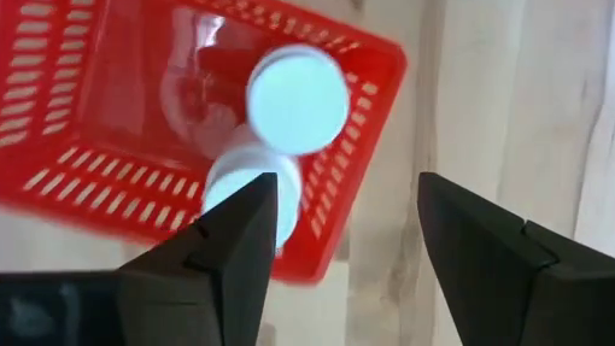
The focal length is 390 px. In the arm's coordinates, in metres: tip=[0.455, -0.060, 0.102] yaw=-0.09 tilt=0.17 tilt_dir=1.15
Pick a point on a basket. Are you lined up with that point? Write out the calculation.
Basket: at (54, 163)
Going straight down, the gripper lands at: (328, 124)
Error right in the picture ≈ -0.132 m
Error up in the picture ≈ -0.013 m
Picture right, in the arm's axes = (cos(yaw), sin(yaw)) = (cos(-0.09), sin(-0.09)) = (0.996, -0.090)
Picture up, in the arm's axes = (-sin(yaw), cos(yaw)) = (0.090, 0.996)
Move = error right × picture right + error up × picture up = -0.132 × (0.996, -0.090) + (-0.013) × (0.090, 0.996) = (-0.133, -0.001) m
Target = tip + move = (0.455, -0.060) + (-0.133, -0.001) = (0.322, -0.061) m
Distance to move = √((-0.133)² + (-0.001)²) = 0.133 m
Lined up (within 0.02 m)? 0.133 ≥ 0.02, so no
